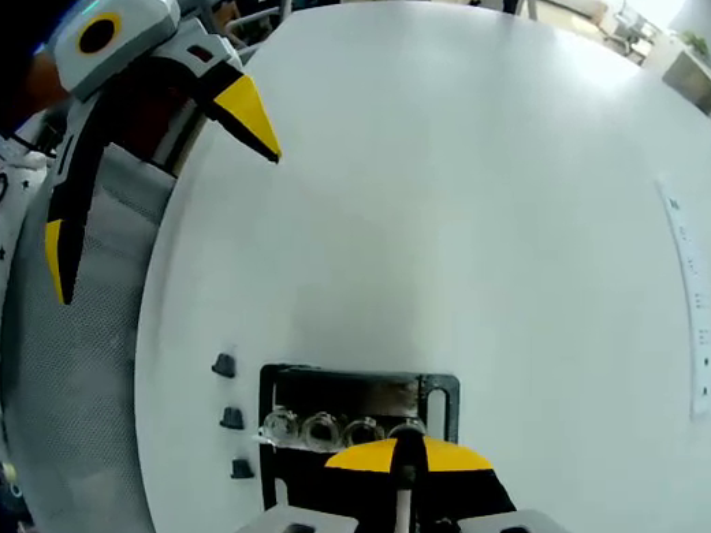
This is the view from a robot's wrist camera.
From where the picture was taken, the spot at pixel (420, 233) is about 8.6 inches away.
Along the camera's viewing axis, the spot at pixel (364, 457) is 3.2 inches out.
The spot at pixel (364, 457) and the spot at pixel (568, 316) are 7.5 inches apart.
